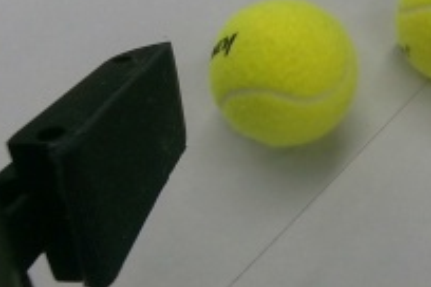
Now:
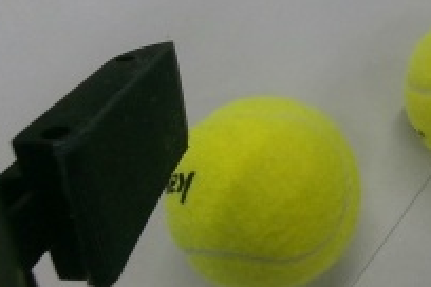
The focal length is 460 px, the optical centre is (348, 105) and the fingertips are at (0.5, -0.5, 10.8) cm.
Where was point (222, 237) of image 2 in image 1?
[254, 74]
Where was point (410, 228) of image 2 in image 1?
[397, 129]
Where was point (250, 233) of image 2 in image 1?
[275, 71]
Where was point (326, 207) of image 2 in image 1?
[331, 65]
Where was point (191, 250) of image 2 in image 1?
[229, 92]
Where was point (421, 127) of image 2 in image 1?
[407, 42]
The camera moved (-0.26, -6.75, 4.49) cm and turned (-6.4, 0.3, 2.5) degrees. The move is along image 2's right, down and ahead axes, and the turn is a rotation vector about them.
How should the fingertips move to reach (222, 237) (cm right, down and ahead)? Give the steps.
Match in image 1: (254, 74)
Lens distortion: small
Without the rotation = (254, 74) rotated by (6.4, -0.3, -2.5) degrees = (248, 26)
Parallax in y = 26 - 237 = -211 px
Pixels from centre = 26 - 105 = -79 px
Depth = (focal length · move down - pixels from centre · move ahead) / parallax = (460 · (-6.75) - (-79) · 4.49) / (-211) = (-3105 - (-354.71)) / (-211) = -2750.29 / (-211) = 13.0 cm
Right of the camera = (x - centre x) · depth / focal length = (222 - 348) · 13.0 / 460 = -3.6 cm
Down from the camera = (y - centre y) · depth / focal length = (237 - 105) · 13.0 / 460 = 3.7 cm
Offset = (right, down, depth) - fingertips = (-3.6, 3.7, 13.0) - (0.5, -0.5, 10.8) = (-4.1, 4.2, 2.2) cm
Between the fingers? no
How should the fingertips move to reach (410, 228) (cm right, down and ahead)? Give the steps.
Match in image 1: (397, 129)
Lens distortion: small
Without the rotation = (397, 129) rotated by (6.4, -0.3, -2.5) degrees = (394, 75)
Parallax in y = 75 - 228 = -153 px
Pixels from centre = 75 - 105 = -30 px
Depth = (focal length · move down - pixels from centre · move ahead) / parallax = (460 · (-6.75) - (-30) · 4.49) / (-153) = (-3105 - (-134.7)) / (-153) = -2970.3 / (-153) = 19.4 cm
Right of the camera = (x - centre x) · depth / focal length = (410 - 348) · 19.4 / 460 = 2.6 cm
Down from the camera = (y - centre y) · depth / focal length = (228 - 105) · 19.4 / 460 = 5.2 cm
Offset = (right, down, depth) - fingertips = (2.6, 5.2, 19.4) - (0.5, -0.5, 10.8) = (2.1, 5.7, 8.6) cm
Between the fingers? no
